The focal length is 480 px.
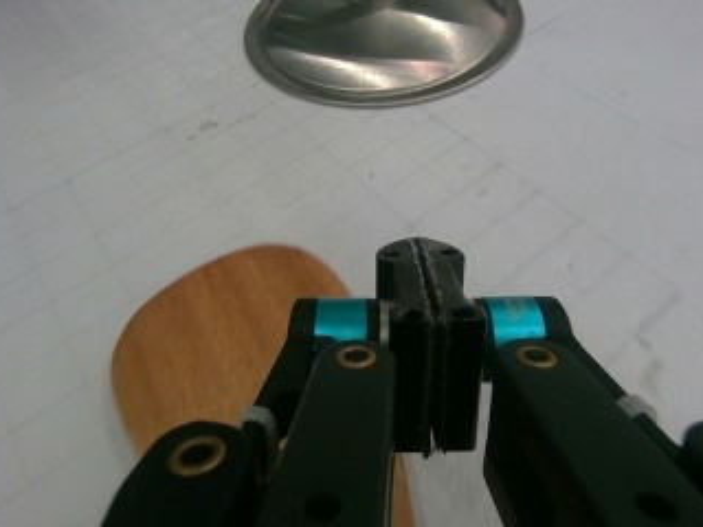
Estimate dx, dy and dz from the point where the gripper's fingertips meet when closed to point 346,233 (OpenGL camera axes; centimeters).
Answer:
(-1.4, 1.7, -6.4)

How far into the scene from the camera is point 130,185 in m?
0.202

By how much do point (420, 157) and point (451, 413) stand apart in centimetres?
13.8

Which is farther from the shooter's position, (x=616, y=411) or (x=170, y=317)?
(x=170, y=317)

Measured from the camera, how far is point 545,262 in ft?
0.525

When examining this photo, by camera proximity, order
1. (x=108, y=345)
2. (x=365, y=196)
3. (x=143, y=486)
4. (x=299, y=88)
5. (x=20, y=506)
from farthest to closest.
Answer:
1. (x=299, y=88)
2. (x=365, y=196)
3. (x=108, y=345)
4. (x=20, y=506)
5. (x=143, y=486)

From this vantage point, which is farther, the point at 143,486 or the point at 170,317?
the point at 170,317

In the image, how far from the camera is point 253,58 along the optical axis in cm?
24.5

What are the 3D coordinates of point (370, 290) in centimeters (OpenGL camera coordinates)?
(0.6, -0.9, -16.1)

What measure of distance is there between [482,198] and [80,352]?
15.1 centimetres

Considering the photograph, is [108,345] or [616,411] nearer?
[616,411]

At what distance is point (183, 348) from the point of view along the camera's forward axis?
0.506ft

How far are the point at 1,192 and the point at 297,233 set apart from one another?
0.446 feet

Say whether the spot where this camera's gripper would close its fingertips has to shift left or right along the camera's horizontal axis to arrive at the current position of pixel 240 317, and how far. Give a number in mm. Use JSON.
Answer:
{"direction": "left", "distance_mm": 49}

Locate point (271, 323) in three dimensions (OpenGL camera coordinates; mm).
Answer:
(-26, -20, -156)

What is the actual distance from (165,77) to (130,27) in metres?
0.064

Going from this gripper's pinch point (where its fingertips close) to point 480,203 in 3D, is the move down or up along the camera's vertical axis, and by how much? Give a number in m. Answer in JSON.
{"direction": "up", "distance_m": 0.029}

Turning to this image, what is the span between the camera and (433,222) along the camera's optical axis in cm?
17.5

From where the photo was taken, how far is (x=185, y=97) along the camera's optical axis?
23.4cm

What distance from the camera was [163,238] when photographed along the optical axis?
184 millimetres

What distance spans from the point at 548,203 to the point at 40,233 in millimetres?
197

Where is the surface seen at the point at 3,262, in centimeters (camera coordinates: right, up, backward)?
(-13.3, 0.0, -18.6)

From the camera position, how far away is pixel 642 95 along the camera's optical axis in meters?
0.202

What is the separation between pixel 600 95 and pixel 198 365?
19.7 centimetres

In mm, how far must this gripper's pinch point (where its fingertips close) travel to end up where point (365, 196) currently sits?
81

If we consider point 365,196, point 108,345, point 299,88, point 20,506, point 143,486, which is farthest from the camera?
point 299,88

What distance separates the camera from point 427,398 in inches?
2.97
